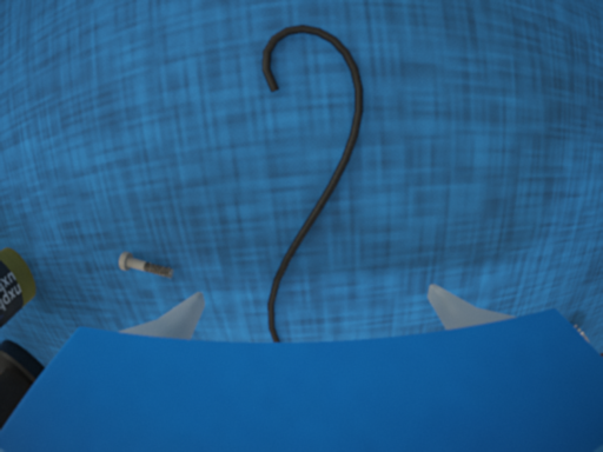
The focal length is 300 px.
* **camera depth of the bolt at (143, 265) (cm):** 13
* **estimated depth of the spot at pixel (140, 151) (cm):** 12
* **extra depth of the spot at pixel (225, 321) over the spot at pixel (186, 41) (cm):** 5
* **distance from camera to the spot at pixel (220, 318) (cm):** 15
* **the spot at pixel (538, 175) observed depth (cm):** 12
